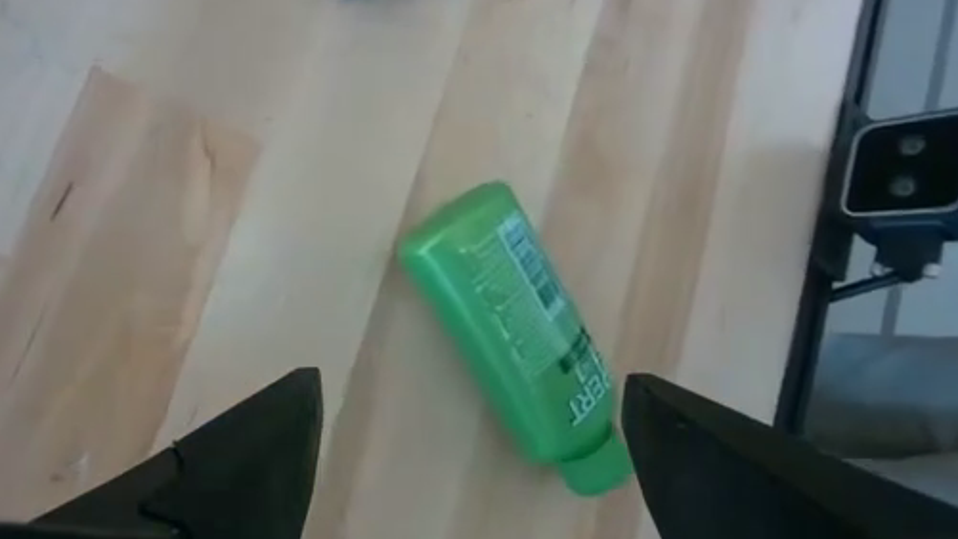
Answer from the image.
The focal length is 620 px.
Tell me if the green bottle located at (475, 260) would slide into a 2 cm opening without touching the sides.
No.
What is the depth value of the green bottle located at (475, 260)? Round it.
Roughly 7 in.
